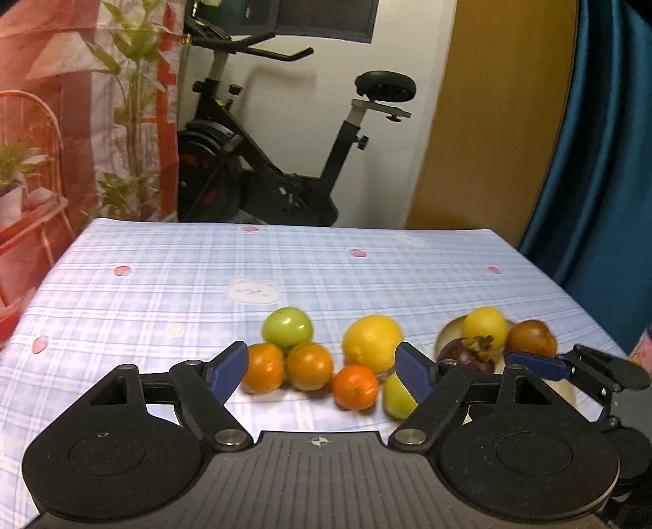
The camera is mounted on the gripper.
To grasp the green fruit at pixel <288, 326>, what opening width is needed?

It's about 45 mm across.

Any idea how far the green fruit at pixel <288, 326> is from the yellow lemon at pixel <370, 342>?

Approximately 70 mm.

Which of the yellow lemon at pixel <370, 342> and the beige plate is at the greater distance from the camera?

I think the beige plate.

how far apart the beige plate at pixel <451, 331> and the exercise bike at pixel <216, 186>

Just about 1045 mm.

